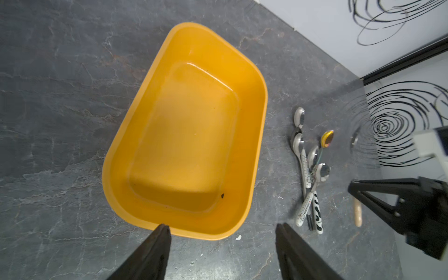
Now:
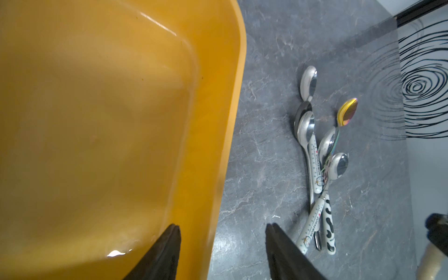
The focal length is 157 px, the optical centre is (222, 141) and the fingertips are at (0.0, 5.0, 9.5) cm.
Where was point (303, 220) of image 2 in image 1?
[299, 205]
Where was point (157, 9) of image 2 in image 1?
[223, 77]
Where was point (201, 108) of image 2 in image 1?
[242, 123]
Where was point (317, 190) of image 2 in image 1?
[308, 186]
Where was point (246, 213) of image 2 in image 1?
[262, 190]
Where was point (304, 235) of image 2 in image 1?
[300, 213]
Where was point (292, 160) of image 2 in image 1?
[290, 164]
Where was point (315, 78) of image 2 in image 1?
[303, 114]
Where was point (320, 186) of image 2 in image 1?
[309, 183]
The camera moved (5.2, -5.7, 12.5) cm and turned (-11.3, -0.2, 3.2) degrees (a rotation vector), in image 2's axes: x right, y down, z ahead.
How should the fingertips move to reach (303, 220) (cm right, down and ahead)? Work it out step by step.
In image 1: (299, 205)
Lens distortion: small
With the camera's turn undone = (299, 205) rotated by (11.3, 0.2, -3.2) degrees = (298, 167)
Parallax in y = 167 - 220 = -53 px
Pixels from centre = 167 - 141 = 26 px
Depth = (focal length × move down - pixels from centre × move ahead) / parallax = (157 × (-5.7) - 26 × 12.5) / (-53) = (-894.9 - 325) / (-53) = -1219.9 / (-53) = 23.0 cm
Right of the camera ≈ 11.9 cm
Down from the camera ≈ 11.0 cm
From the fingertips = (right, down, depth) - fingertips = (11.9, 11.0, 23.0) - (0.0, 5.0, 9.5) = (11.9, 6.0, 13.5) cm
Between the fingers? no
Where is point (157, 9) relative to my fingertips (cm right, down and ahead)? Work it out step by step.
In image 1: (223, 77)
Lens distortion: small
With the camera's turn undone = (223, 77) rotated by (11.3, 0.2, -3.2) degrees = (219, 37)
Parallax in x = 219 - 157 = 62 px
Pixels from centre = 219 - 222 = -3 px
Depth = (focal length × move right - pixels from centre × move ahead) / parallax = (157 × 5.2 - (-3) × 12.5) / 62 = (816.4 - (-37.5)) / 62 = 853.9 / 62 = 13.8 cm
Right of the camera ≈ -5.7 cm
Down from the camera ≈ -10.9 cm
From the fingertips = (right, down, depth) - fingertips = (-5.7, -10.9, 13.8) - (0.0, 5.0, 9.5) = (-5.7, -15.9, 4.3) cm
Between the fingers? no
